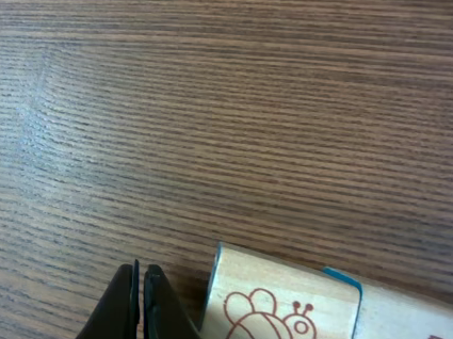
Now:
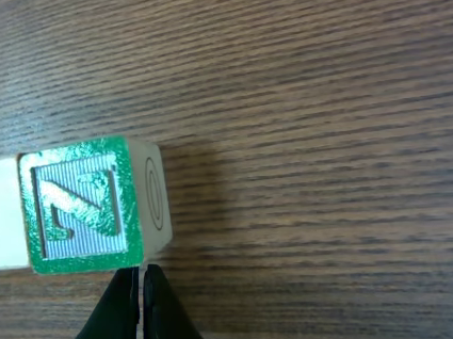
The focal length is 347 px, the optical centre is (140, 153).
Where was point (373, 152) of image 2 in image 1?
out of view
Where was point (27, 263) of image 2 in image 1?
out of view
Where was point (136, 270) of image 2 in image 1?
on the gripper
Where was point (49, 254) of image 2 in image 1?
out of view
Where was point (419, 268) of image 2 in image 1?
out of view
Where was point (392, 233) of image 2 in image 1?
out of view
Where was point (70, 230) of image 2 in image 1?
out of view
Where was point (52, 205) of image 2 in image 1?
out of view
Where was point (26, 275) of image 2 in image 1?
out of view
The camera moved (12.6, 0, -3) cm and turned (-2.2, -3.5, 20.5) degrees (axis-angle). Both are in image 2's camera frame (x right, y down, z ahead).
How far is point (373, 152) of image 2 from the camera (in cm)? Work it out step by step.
Same point in image 1: out of view, so can't triangulate
Depth ≈ 9.0 cm
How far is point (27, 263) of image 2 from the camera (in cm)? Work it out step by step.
Same point in image 1: out of view, so can't triangulate
Depth ≈ 8.7 cm
